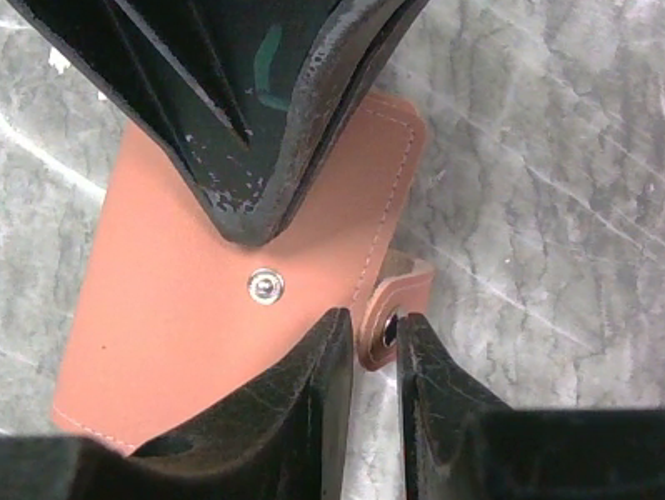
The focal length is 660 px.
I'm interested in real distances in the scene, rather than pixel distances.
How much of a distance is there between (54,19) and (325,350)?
7.4 cm

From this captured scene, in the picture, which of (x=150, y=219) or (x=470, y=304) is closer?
(x=150, y=219)

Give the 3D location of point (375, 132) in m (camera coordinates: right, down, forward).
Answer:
(0.011, -0.028, 0.158)

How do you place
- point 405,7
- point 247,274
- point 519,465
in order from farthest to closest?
point 247,274, point 405,7, point 519,465

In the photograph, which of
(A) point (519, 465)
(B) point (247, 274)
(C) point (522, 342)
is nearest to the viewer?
(A) point (519, 465)

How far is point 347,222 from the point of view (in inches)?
6.30

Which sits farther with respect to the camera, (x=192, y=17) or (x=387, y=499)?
(x=387, y=499)

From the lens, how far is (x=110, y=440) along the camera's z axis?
0.558ft

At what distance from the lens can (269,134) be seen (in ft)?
0.397

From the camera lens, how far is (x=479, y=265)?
0.185 meters

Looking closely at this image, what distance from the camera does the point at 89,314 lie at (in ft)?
0.561

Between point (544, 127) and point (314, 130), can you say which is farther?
point (544, 127)

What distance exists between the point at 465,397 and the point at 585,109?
0.388 ft

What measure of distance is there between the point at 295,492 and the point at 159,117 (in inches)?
3.42

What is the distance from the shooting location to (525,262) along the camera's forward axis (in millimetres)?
183

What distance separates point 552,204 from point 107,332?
0.404 feet

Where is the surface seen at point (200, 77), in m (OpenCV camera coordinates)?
(-0.023, -0.030, 0.116)

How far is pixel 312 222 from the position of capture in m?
0.160

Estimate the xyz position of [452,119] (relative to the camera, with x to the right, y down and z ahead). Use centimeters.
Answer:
(3.4, -3.7, 18.1)

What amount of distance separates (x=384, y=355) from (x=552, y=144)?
0.076m

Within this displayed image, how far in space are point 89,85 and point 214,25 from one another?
0.091 meters

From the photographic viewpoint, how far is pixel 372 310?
0.526ft

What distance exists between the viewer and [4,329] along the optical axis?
0.648 ft
